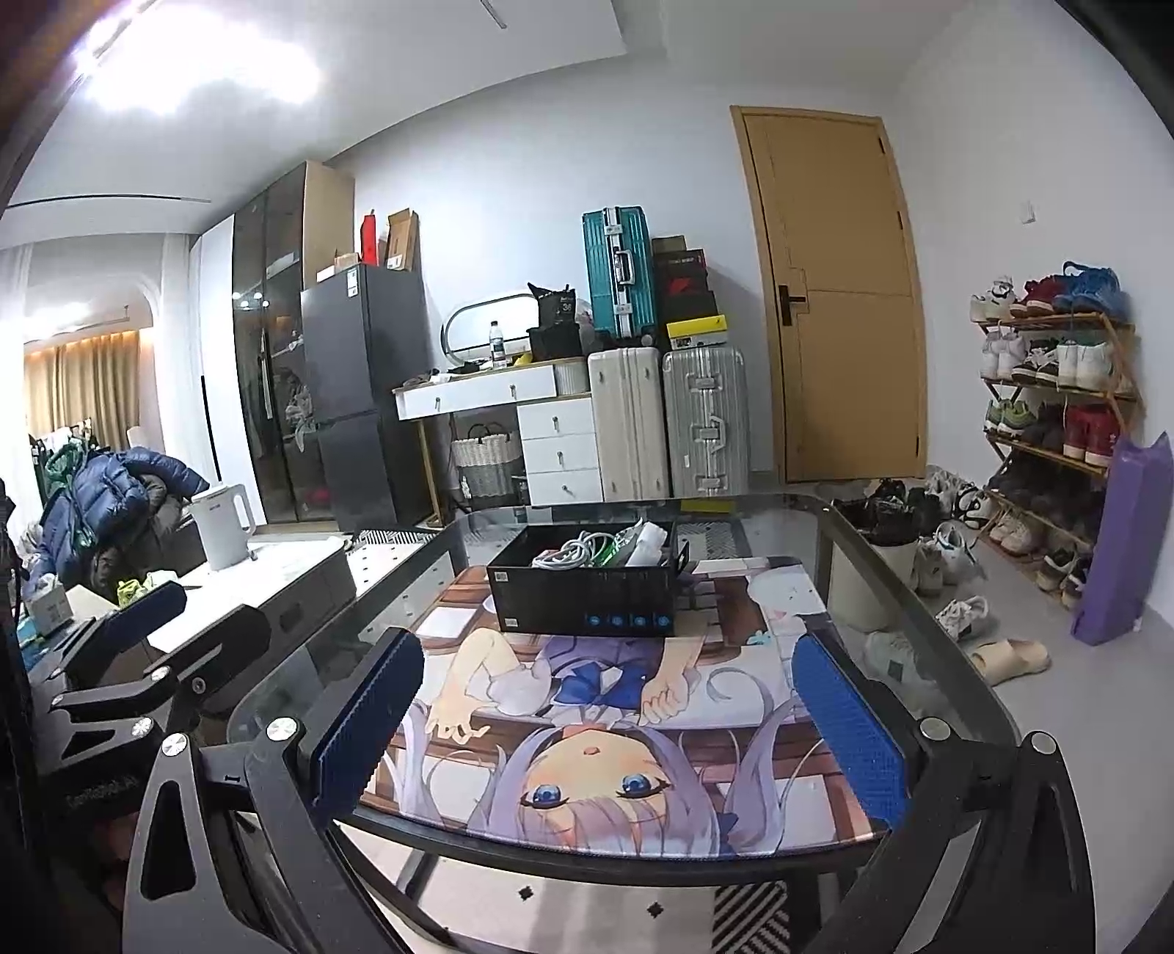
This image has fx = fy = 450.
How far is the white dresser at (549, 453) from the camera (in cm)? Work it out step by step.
True size ≈ 33.7 cm
Edge pixels: (524, 457), (596, 447)
Size in pixels = sqrt((596 - 524)^2 + (457 - 447)^2) = 73 px
Distance from the camera = focal length * true size / size in pixels = 450 * 33.7 / 73 = 207.7 cm
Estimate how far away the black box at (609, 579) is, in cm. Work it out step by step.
True size ≈ 17.7 cm
Edge pixels: (488, 577), (676, 581)
Size in pixels = sqrt((676 - 488)^2 + (581 - 577)^2) = 188 px
Distance from the camera = focal length * true size / size in pixels = 450 * 17.7 / 188 = 42.4 cm
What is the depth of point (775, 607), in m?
0.43
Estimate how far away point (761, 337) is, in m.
2.11
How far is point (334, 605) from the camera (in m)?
0.97
